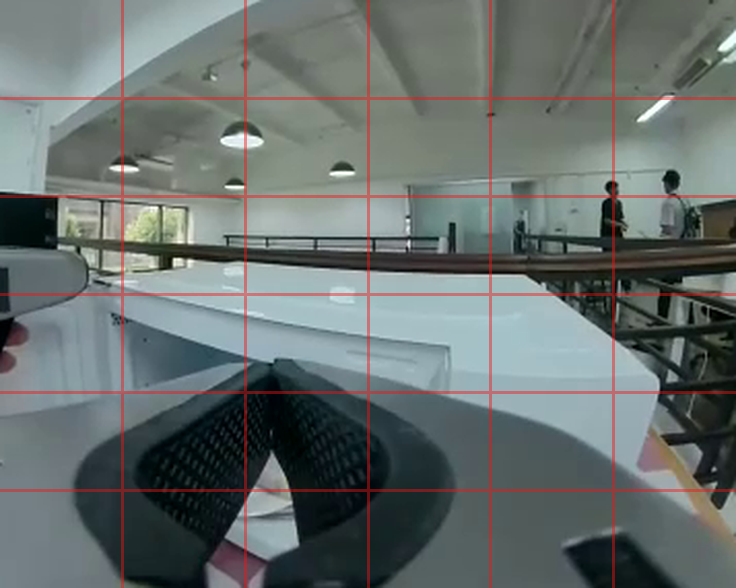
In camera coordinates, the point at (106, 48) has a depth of 142.4 centimetres.
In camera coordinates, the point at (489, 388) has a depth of 16.6 centimetres.
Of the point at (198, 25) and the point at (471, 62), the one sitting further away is the point at (471, 62).
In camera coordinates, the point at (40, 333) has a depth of 20.7 centimetres.
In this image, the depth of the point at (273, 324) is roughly 20.7 centimetres.
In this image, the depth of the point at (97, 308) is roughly 26.0 centimetres.
